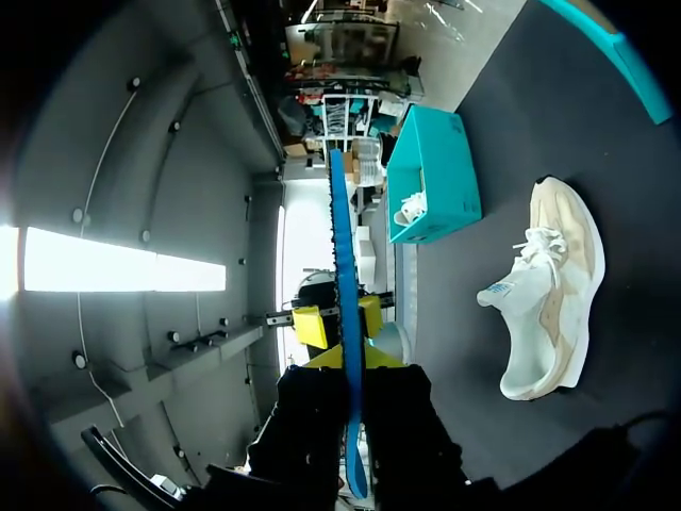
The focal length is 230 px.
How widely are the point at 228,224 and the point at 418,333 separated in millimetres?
4303

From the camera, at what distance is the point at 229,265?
13.330 feet

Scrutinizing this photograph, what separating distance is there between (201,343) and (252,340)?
62.33 inches

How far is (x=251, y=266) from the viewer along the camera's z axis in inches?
192.11

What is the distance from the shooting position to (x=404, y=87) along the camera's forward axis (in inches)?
91.62

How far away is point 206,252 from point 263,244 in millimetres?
1756

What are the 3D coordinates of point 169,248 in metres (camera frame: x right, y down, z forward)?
(-2.486, -0.182, 2.232)

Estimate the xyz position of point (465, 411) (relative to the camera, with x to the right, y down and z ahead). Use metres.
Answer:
(0.283, 0.384, 0.429)

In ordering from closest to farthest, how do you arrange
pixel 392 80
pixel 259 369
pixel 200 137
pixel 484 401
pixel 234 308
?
pixel 484 401, pixel 392 80, pixel 200 137, pixel 234 308, pixel 259 369

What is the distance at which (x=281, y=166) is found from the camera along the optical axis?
4.91m

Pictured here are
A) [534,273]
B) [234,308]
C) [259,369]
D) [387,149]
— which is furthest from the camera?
[259,369]

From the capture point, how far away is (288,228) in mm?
4996

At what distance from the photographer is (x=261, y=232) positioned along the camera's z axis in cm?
493.9

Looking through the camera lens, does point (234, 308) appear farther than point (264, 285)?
No

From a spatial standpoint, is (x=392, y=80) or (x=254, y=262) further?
(x=254, y=262)

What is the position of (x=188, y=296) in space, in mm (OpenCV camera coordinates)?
(-2505, 517, 2661)

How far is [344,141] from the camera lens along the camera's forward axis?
3.88m

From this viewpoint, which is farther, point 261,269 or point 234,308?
point 261,269

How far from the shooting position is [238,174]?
13.479ft

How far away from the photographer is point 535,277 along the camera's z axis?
0.17m

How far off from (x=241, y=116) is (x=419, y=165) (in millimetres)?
3723

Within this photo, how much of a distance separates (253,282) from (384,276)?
4.17 metres

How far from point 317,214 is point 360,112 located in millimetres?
2537
